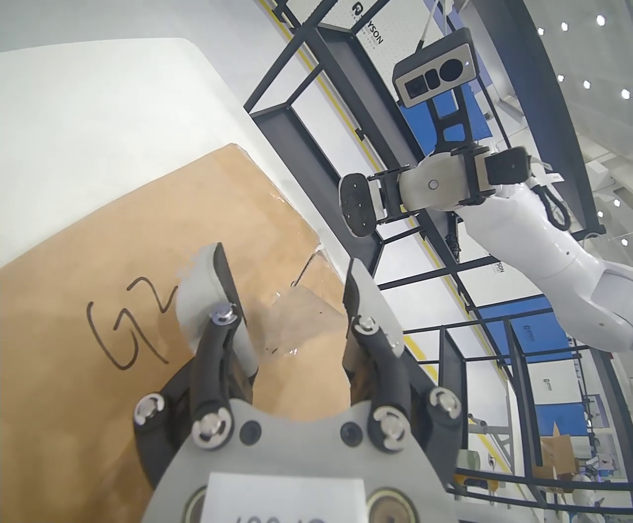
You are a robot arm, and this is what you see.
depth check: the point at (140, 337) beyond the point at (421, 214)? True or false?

False.

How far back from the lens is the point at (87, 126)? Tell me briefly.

0.266 m, roughly.

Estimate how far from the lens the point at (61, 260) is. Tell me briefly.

I'd say 0.102 m.

